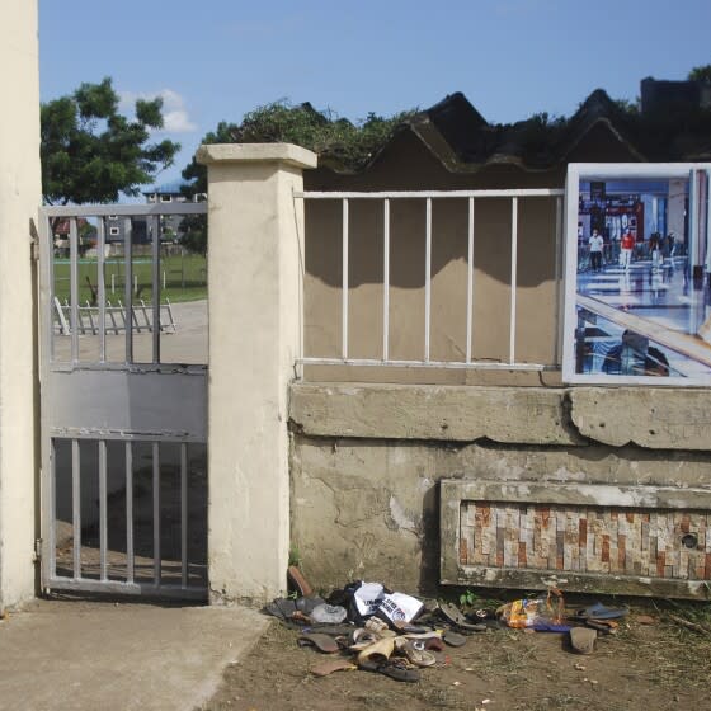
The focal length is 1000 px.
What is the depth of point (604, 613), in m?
4.635
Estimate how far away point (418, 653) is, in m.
4.367
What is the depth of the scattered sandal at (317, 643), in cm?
450.8
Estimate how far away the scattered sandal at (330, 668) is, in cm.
430.1
